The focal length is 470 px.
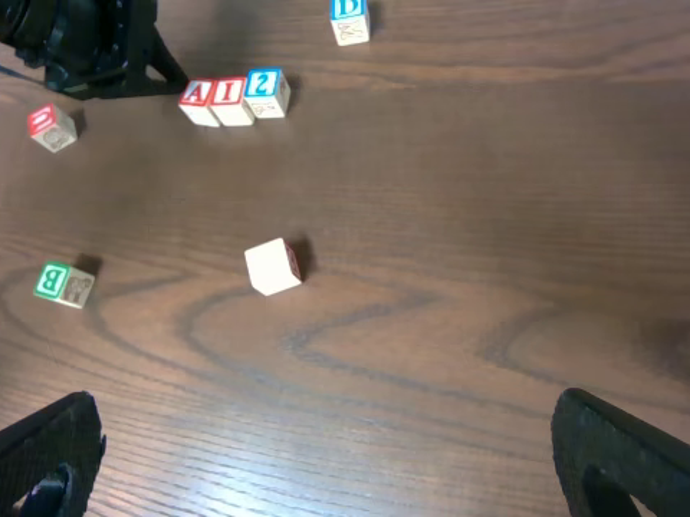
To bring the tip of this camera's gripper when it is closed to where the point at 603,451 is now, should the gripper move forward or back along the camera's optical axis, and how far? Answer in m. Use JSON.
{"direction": "back", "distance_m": 0.017}

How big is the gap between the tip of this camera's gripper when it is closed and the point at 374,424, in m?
0.235

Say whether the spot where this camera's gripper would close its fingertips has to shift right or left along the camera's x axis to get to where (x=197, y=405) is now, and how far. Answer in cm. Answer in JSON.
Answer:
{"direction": "left", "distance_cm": 10.6}

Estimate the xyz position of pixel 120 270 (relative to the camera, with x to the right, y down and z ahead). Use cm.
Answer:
(-19.9, 1.1, 40.0)

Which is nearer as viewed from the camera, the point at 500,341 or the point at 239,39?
the point at 500,341

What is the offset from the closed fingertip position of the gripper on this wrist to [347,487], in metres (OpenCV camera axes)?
(0.007, 0.116, 0.212)

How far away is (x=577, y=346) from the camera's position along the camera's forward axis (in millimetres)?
306

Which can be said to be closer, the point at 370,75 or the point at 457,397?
the point at 457,397

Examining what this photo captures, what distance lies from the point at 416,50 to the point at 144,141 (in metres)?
0.268

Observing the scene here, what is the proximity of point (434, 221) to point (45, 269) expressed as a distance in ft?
1.161

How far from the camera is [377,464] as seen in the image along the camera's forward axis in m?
0.307

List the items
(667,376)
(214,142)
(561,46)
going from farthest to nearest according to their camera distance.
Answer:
1. (214,142)
2. (561,46)
3. (667,376)

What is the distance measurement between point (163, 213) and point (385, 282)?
0.211m

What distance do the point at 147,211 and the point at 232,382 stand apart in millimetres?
179

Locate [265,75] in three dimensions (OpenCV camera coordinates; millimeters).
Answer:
(-69, -157, 394)

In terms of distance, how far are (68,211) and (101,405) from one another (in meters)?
0.193

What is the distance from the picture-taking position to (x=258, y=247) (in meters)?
0.341

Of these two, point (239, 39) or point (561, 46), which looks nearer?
point (561, 46)

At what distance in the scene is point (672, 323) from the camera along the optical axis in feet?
0.980

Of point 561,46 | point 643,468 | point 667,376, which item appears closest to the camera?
point 643,468

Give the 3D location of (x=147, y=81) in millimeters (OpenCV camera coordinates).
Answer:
(-154, -138, 352)

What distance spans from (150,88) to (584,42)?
0.347 metres

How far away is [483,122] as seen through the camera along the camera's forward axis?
37.1 cm

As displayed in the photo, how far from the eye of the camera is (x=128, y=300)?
0.388 meters

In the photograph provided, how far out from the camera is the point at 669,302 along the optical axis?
0.995 ft

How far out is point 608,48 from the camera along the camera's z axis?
0.369 meters

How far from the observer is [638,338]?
0.985ft
